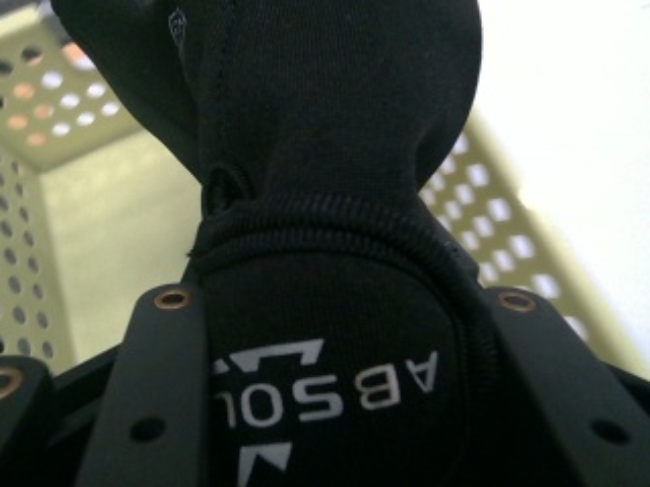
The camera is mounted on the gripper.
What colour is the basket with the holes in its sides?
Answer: The basket is pale yellow.
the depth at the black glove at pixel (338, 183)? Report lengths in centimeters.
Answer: 7.6 cm from the camera.
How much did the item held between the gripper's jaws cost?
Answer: I can't tell its price from the photo.
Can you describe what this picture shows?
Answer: A robot gripper's dark jaws hold a black fabric item, which looks like a glove with pale lettering, above a pale yellow plastic basket with holes in its sides.
